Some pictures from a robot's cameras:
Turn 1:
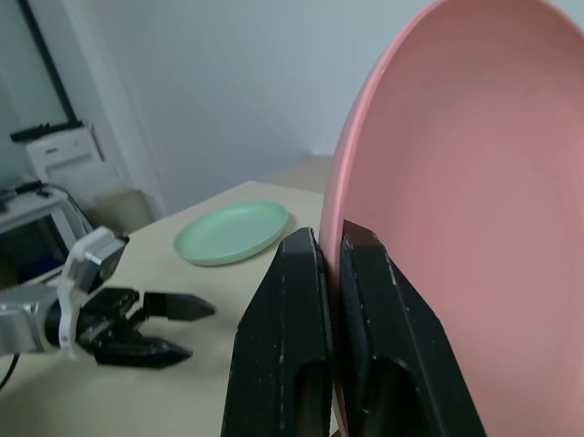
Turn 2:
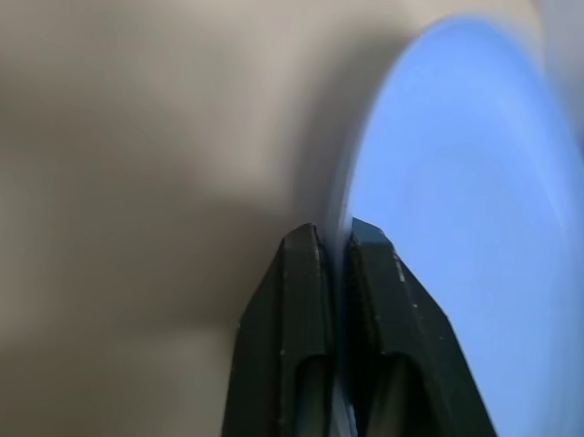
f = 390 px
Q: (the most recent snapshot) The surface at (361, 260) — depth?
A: about 2.9 inches
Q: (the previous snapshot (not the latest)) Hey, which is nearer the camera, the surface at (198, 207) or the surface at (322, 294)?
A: the surface at (322, 294)
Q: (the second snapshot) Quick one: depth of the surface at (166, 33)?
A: about 3.9 inches
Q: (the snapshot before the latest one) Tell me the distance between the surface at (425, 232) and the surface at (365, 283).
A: about 2.6 inches
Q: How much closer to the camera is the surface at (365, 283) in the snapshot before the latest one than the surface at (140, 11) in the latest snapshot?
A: 1.0 inches
